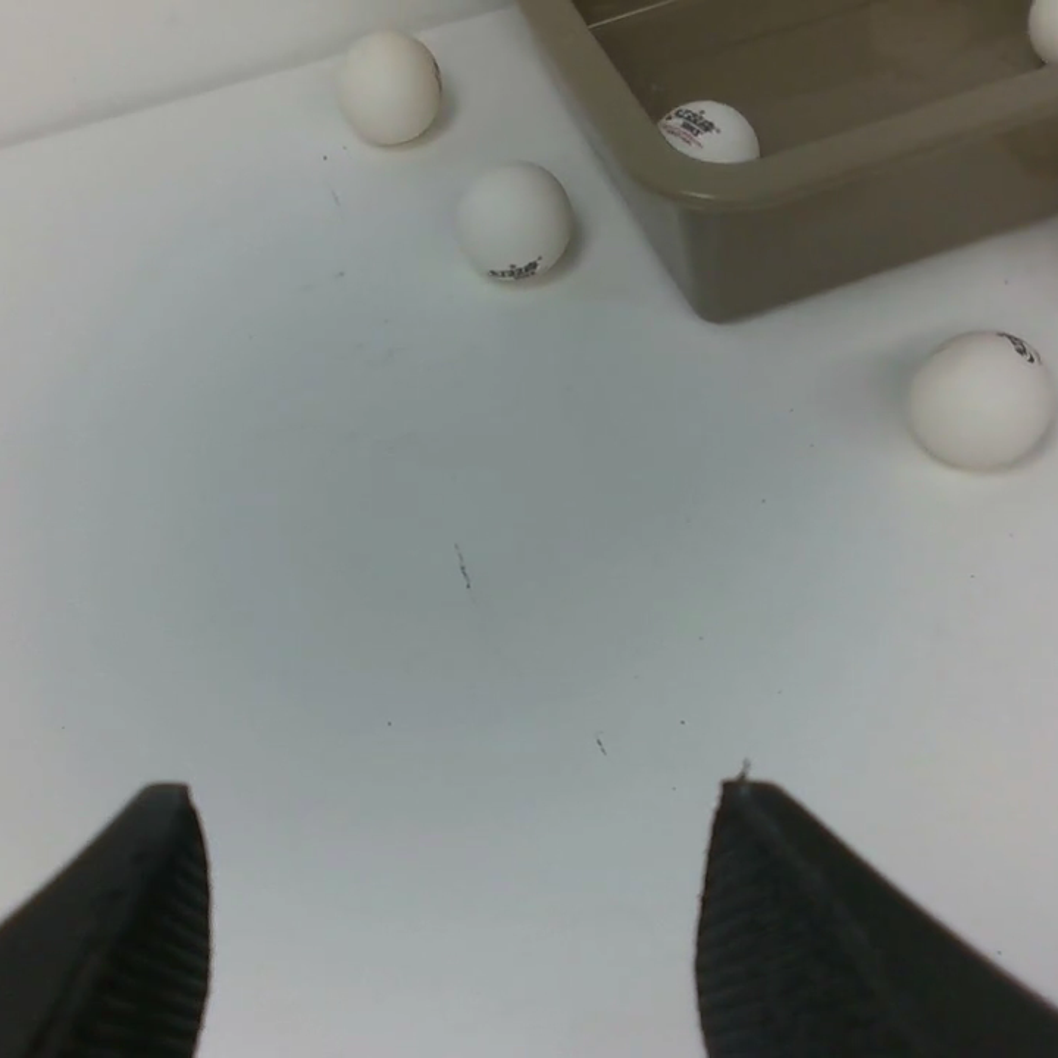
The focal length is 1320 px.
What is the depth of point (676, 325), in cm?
45.2
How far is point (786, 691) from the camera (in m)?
0.373
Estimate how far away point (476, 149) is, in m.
0.511
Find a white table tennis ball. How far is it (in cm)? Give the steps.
Location: (983, 398)
Edges: (933, 353), (1030, 450)
Size in the image = √((1030 − 933)² + (450 − 353)²) = 137 px
Real size ≈ 3.9 cm
Distance = focal length × real size ÷ size in the image = 1320 × 3.9 ÷ 137 = 37.6 cm
